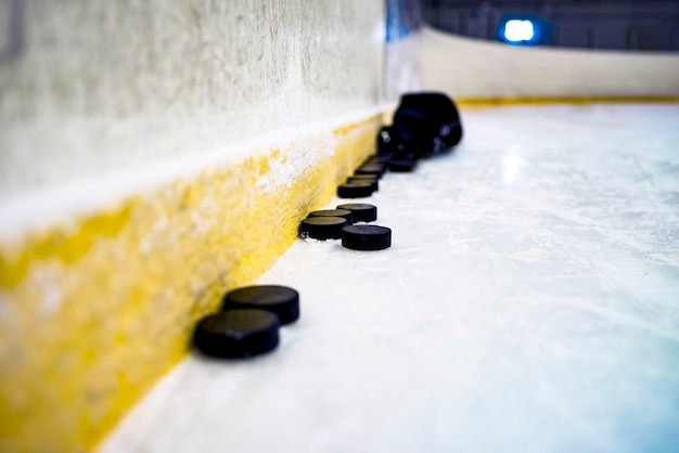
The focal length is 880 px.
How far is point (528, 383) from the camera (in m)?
0.757
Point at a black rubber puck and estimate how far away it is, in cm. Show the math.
Location: (236, 334)
Edge pixels: (193, 338), (278, 328)
Apparent size = sqrt((278 - 193)^2 + (338 - 328)^2) = 86 px
True size ≈ 7.6 cm
Depth = focal length * true size / apparent size = 880 * 7.6 / 86 = 77.8 cm
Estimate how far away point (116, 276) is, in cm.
71.2
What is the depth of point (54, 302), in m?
0.663
